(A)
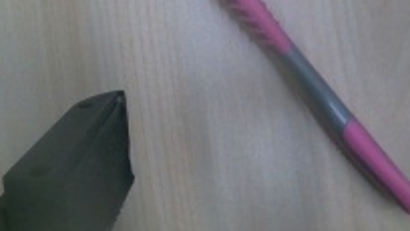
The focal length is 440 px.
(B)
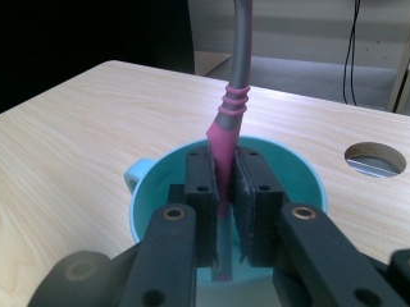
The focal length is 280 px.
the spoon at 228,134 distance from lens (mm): 96
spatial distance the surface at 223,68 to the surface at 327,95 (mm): 808
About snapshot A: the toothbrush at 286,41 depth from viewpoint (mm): 131
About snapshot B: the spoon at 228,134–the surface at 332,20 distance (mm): 1345
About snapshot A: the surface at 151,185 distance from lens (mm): 145
